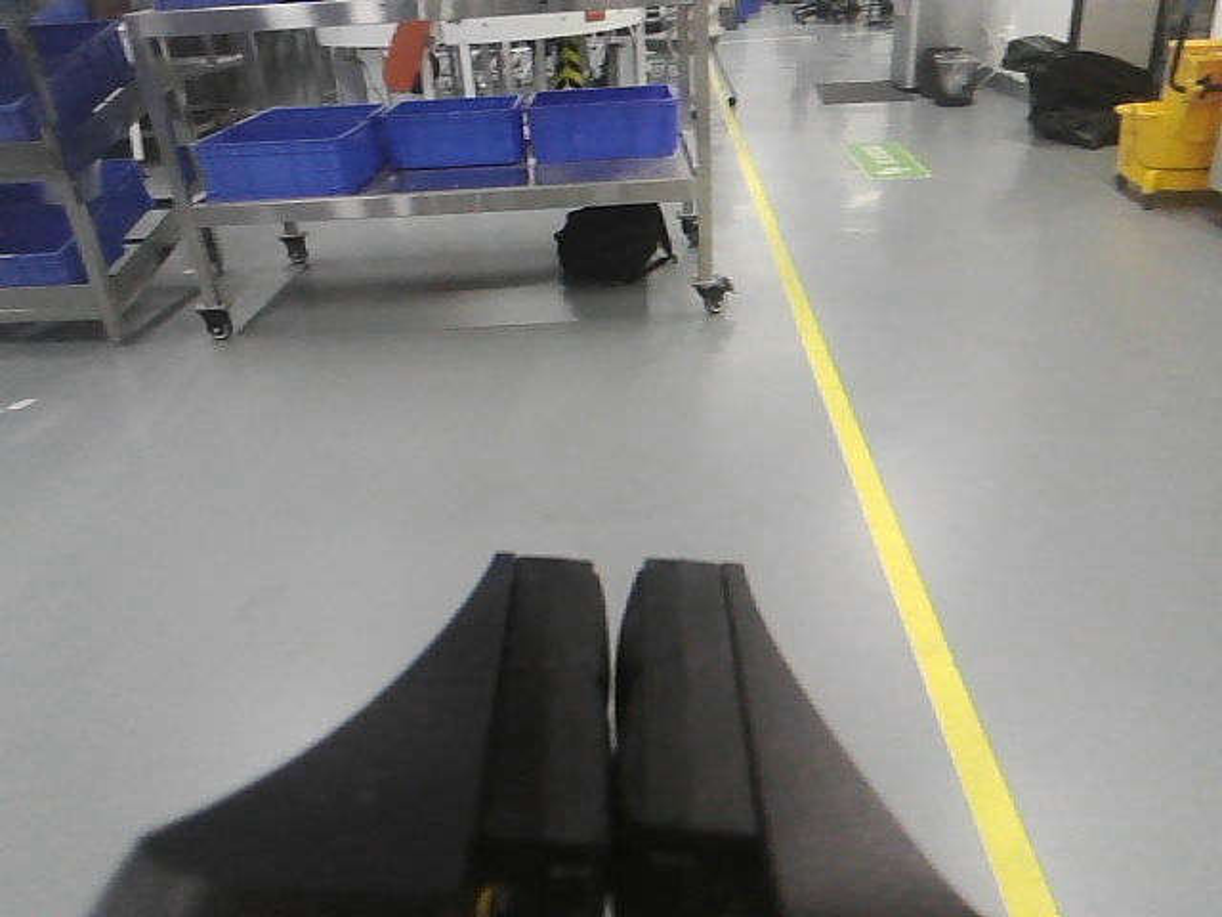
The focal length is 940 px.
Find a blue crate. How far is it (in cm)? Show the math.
Location: (287, 151)
Edges: (199, 157), (381, 148)
Size in the image = sqrt((381 - 199)^2 + (157 - 148)^2) = 182 px
Physical size ≈ 50.2 cm
Distance from the camera = focal length * physical size / size in the image = 940 * 50.2 / 182 = 259.3 cm
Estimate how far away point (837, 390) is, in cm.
217.3
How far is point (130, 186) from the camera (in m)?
3.021
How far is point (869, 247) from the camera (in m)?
3.079
